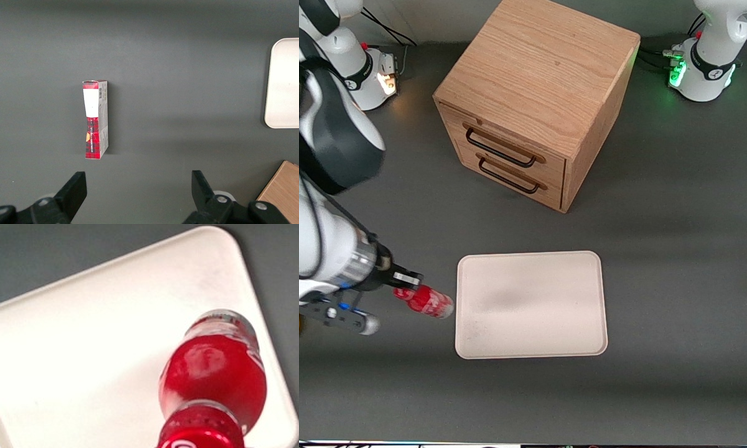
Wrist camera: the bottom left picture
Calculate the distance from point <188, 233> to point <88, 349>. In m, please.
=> That's roughly 0.182 m.
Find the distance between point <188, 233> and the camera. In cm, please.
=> About 44.5 cm from the camera.
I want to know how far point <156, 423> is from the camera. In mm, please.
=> About 509 mm.
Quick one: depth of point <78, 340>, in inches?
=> About 20.4 in.
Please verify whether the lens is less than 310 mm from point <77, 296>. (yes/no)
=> No.
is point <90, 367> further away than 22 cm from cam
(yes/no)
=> Yes.
